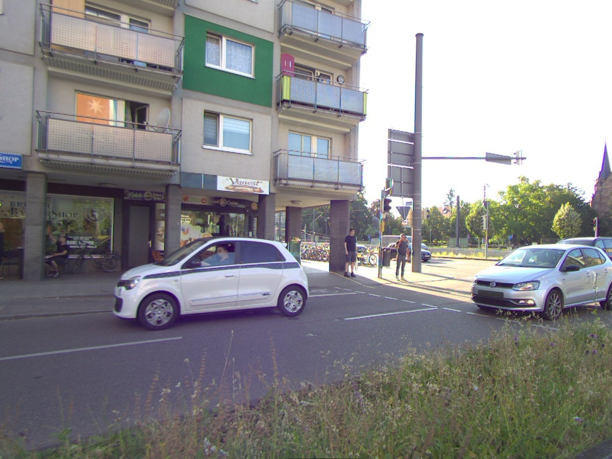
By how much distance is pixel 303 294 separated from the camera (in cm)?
770

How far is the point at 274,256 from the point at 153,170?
23.0 ft

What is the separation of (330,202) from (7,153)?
11127 mm

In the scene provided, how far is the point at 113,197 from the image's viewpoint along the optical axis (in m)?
14.8

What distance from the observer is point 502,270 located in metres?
7.91

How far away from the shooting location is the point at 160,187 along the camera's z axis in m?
15.1

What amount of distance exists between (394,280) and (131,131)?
10098 millimetres

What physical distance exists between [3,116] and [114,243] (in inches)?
211

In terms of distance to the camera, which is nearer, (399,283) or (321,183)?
(399,283)

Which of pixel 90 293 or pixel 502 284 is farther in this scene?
pixel 90 293

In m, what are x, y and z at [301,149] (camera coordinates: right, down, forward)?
(-0.14, -2.96, 14.56)

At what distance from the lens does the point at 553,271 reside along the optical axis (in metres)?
7.43

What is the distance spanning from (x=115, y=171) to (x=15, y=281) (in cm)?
399

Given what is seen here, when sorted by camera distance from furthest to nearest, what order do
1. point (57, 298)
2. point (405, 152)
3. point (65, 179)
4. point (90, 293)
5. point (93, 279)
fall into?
point (405, 152) > point (65, 179) > point (93, 279) > point (90, 293) > point (57, 298)

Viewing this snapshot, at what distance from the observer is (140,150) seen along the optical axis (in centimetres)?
1167

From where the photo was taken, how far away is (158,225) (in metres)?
15.6

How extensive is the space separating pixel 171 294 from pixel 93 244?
32.4 feet

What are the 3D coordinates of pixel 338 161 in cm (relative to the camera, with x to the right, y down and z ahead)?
(134, -262, 1517)

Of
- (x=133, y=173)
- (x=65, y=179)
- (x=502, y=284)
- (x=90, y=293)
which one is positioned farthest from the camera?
(x=65, y=179)

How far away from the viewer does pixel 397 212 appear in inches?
731

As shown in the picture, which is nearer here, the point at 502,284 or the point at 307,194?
the point at 502,284

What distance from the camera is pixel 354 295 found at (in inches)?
392

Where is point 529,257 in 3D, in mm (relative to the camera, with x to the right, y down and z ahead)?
(5666, 697, 9294)
